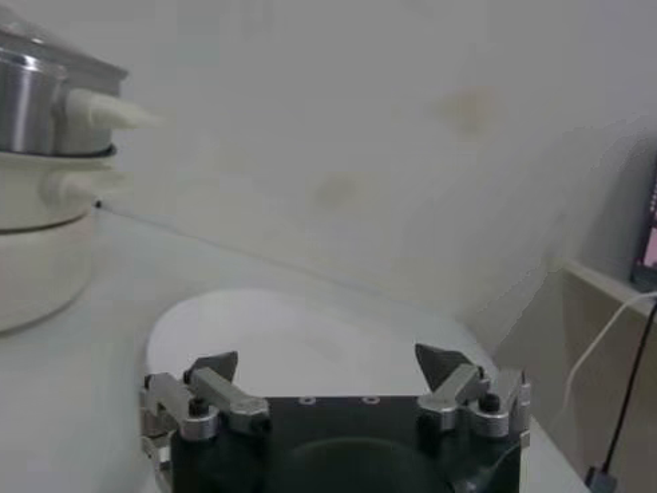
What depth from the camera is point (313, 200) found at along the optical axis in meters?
0.705

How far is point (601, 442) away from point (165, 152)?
783mm

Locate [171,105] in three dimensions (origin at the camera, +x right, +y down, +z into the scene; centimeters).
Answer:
(-23.9, -21.5, 66.4)

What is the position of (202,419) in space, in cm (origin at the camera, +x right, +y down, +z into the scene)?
(-4.1, 5.6, 14.0)

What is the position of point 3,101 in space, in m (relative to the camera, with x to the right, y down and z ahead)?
(-0.205, -0.092, 0.268)

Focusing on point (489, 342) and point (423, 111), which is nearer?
point (423, 111)

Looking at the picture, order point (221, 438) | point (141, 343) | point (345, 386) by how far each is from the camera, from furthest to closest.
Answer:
point (345, 386) > point (141, 343) > point (221, 438)

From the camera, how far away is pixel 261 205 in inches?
27.67

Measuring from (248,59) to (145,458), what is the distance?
56.3 centimetres

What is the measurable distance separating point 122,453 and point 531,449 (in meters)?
0.375

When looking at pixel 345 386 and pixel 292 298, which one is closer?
pixel 345 386

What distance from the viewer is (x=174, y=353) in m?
0.360

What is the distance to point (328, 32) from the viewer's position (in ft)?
2.135

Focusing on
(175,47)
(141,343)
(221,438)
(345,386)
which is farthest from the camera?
(175,47)

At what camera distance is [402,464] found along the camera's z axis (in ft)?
0.421

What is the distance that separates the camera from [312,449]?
5.29 inches

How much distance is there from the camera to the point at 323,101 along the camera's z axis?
67.2 centimetres

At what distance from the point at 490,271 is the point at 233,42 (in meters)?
0.543

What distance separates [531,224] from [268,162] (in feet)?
1.434

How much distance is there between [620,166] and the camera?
714mm

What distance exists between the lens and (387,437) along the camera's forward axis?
5.60 inches

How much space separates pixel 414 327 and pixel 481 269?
17.4cm

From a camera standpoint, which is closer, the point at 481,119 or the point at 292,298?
the point at 292,298
